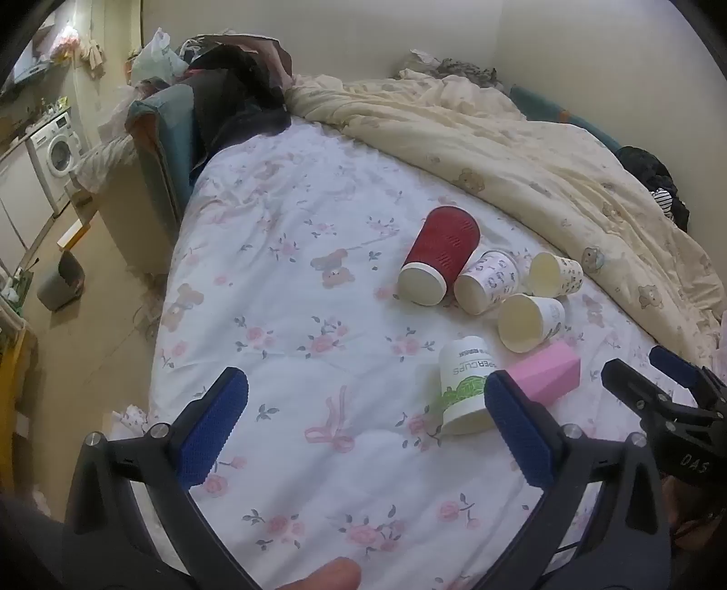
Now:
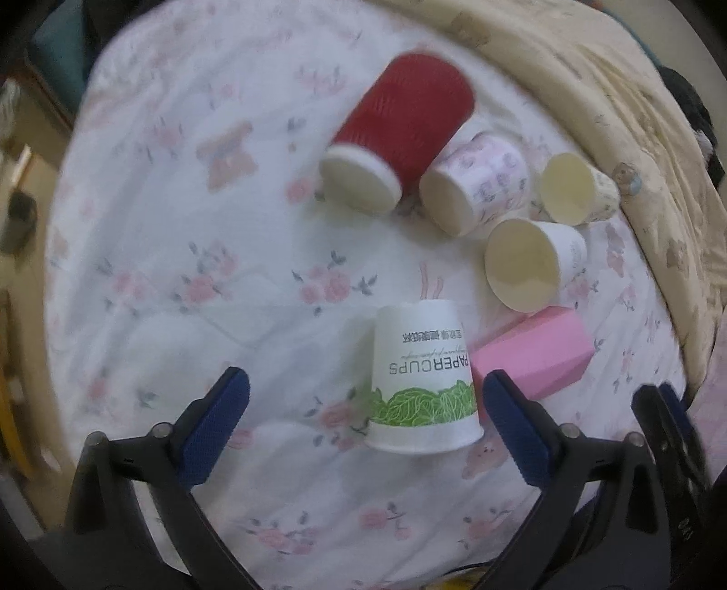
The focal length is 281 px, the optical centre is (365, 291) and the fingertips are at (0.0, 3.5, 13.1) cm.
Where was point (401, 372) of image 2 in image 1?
[461, 371]
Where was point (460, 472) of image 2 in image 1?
[509, 465]
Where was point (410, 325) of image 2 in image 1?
[461, 348]
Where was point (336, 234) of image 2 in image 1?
[408, 318]
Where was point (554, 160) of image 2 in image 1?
[534, 260]
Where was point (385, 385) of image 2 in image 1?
[452, 383]
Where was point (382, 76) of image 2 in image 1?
[425, 225]
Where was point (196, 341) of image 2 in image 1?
[318, 375]
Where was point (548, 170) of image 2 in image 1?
[531, 268]
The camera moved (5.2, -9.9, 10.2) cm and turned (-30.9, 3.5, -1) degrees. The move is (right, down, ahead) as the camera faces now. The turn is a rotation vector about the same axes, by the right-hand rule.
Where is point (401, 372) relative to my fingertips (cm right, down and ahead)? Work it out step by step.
Match in image 1: (461, 371)
Lens distortion: small
With the camera's turn undone = (461, 371) rotated by (30.9, -3.5, 1) degrees = (441, 217)
Parallax in y = 217 - 372 = -155 px
Pixels from centre = 217 - 291 = -74 px
Depth = (focal length × move down - pixels from centre × move ahead) / parallax = (281 × (-9.9) - (-74) × 10.2) / (-155) = (-2781.9 - (-754.8)) / (-155) = -2027.1 / (-155) = 13.1 cm
Right of the camera ≈ 1.8 cm
Down from the camera ≈ 3.9 cm
From the fingertips = (right, down, depth) - fingertips = (1.8, 3.9, 13.1) - (0.0, 3.5, 13.1) = (1.8, 0.4, 0.0) cm
Between the fingers? yes
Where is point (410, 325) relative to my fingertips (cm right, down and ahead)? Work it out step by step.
Match in image 1: (461, 348)
Lens distortion: small
With the camera's turn undone = (461, 348) rotated by (30.9, -3.5, 1) degrees = (445, 194)
Parallax in y = 194 - 325 = -131 px
Pixels from centre = 194 - 291 = -97 px
Depth = (focal length × move down - pixels from centre × move ahead) / parallax = (281 × (-9.9) - (-97) × 10.2) / (-131) = (-2781.9 - (-989.4)) / (-131) = -1792.5 / (-131) = 13.7 cm
Right of the camera = (x - centre x) × depth / focal length = (410 - 365) × 13.7 / 281 = 2.2 cm
Down from the camera = (y - centre y) × depth / focal length = (325 - 291) × 13.7 / 281 = 1.7 cm
From the fingertips = (right, down, depth) - fingertips = (2.2, 1.7, 13.7) - (0.0, 3.5, 13.1) = (2.2, -1.8, 0.6) cm
Between the fingers? maybe
